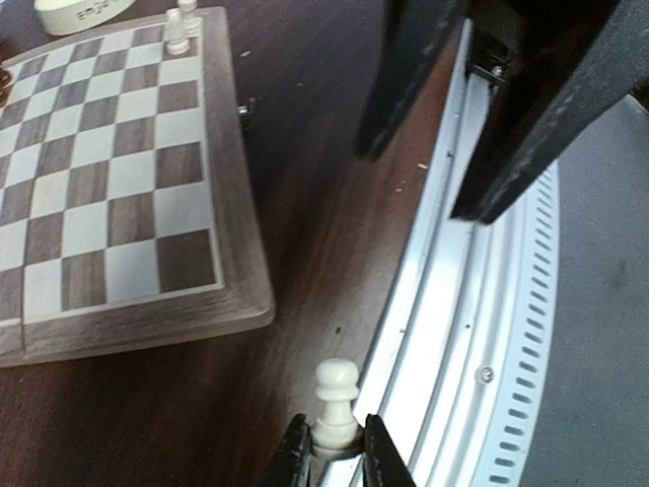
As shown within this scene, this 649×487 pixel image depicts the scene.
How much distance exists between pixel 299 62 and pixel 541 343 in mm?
299

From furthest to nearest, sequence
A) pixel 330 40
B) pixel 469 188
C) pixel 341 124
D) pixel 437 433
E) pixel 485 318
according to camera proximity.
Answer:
pixel 330 40
pixel 341 124
pixel 485 318
pixel 437 433
pixel 469 188

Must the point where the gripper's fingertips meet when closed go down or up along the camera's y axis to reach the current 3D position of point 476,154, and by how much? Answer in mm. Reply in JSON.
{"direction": "up", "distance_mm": 79}

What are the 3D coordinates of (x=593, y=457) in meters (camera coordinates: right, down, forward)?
(0.202, 0.158, 0.180)

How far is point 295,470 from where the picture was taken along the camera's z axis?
0.065 metres

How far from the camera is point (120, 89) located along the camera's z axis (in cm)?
19.7

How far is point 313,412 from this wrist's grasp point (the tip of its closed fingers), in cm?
8.5

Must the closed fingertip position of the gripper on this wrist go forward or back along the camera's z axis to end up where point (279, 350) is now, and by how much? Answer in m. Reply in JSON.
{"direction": "forward", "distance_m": 0.087}

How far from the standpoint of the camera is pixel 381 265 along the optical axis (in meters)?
0.211

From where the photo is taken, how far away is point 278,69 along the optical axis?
261 millimetres

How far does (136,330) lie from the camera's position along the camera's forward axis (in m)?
0.145

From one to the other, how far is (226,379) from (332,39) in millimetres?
310

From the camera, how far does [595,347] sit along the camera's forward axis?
0.706ft

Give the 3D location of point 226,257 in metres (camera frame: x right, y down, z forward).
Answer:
(-0.055, 0.002, 0.169)

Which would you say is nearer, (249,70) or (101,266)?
(101,266)

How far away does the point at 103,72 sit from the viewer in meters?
0.200

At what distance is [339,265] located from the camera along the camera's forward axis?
20.5cm

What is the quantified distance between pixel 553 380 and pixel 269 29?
0.390 m

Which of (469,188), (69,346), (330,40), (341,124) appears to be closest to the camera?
(469,188)

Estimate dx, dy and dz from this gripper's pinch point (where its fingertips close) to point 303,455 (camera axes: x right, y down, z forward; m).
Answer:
(-0.008, -0.004, -0.019)

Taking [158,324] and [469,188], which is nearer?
[469,188]

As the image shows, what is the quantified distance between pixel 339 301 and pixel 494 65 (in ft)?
1.054

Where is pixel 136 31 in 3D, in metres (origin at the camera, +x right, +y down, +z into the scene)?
(-0.174, -0.195, 0.223)

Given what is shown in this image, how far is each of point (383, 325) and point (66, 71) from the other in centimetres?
31.7

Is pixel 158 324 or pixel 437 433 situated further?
pixel 437 433

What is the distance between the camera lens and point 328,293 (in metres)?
0.197

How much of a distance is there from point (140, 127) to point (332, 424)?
20.7cm
